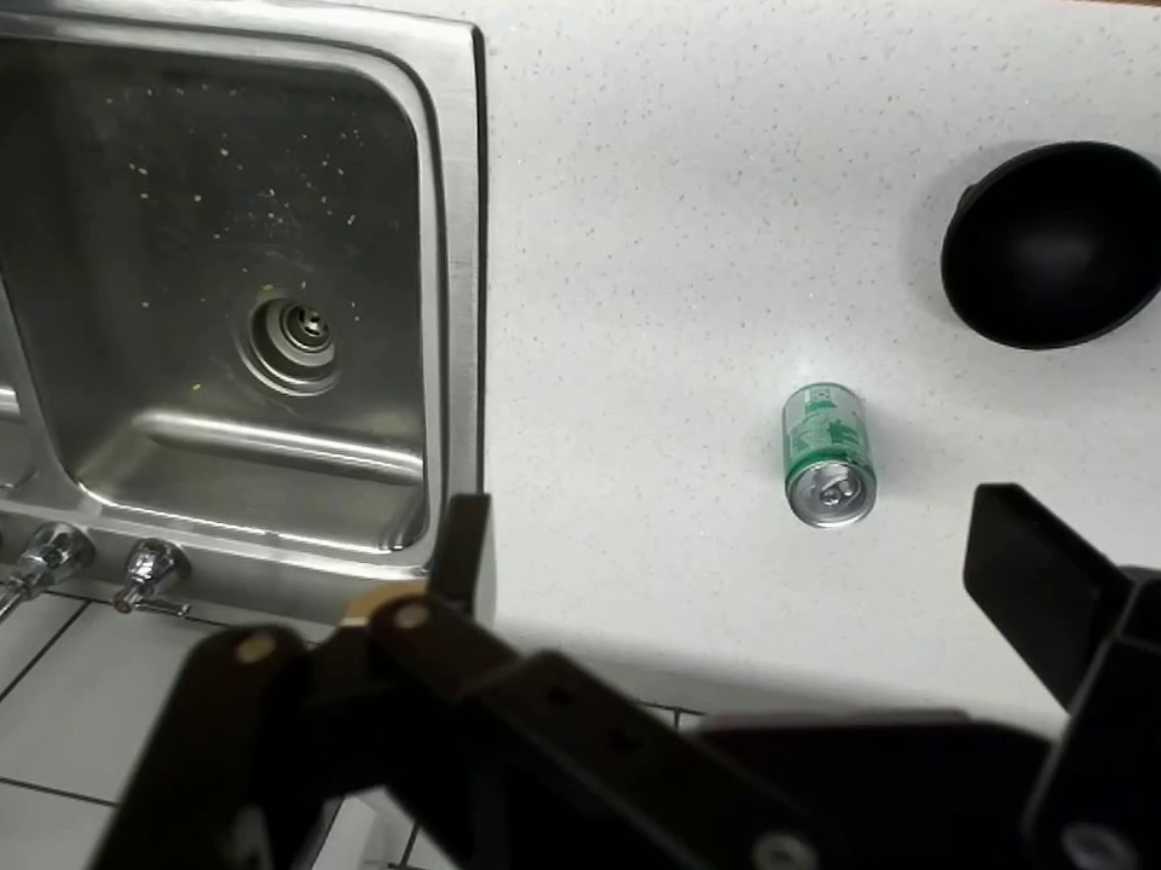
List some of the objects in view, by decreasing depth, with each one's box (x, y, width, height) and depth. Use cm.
- chrome faucet: [112, 538, 79, 79], 84.5 cm
- green soda can: [782, 383, 95, 145], 55.9 cm

